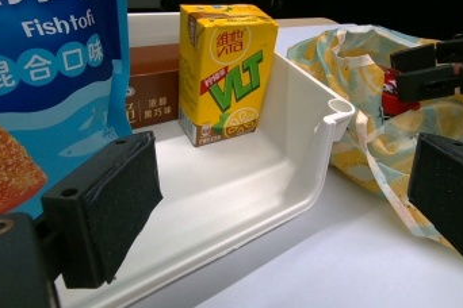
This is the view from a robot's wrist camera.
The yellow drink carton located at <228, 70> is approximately 2.9 inches in width.
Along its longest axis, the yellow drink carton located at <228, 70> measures 4.3 inches.
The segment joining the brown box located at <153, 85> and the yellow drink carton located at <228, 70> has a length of 2.7 inches.
